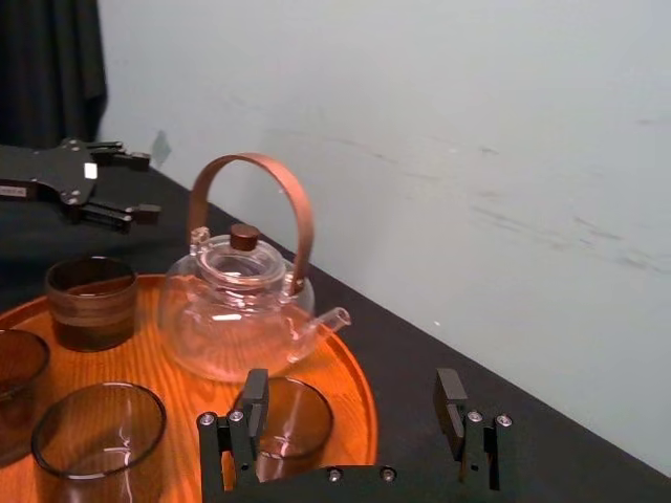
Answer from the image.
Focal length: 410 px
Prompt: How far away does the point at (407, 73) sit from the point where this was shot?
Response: 46.5 cm.

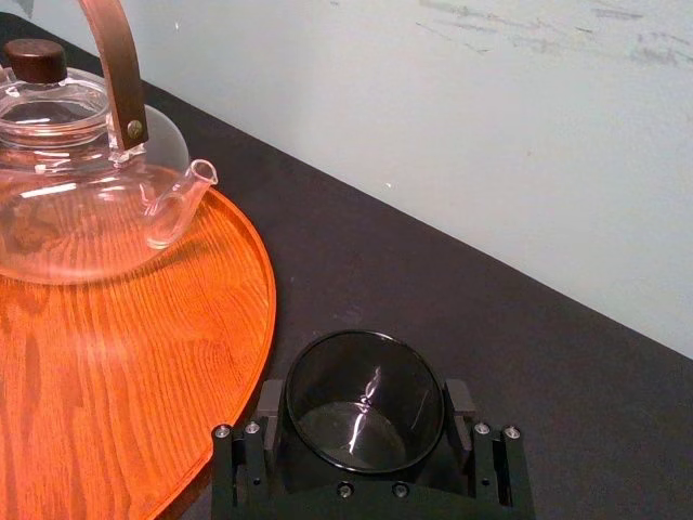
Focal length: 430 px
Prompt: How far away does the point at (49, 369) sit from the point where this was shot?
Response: 21.8 cm.

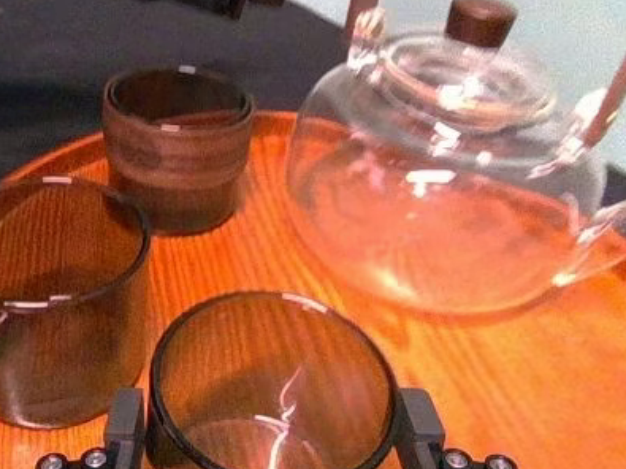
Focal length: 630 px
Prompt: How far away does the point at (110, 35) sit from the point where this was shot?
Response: 50.2 cm.

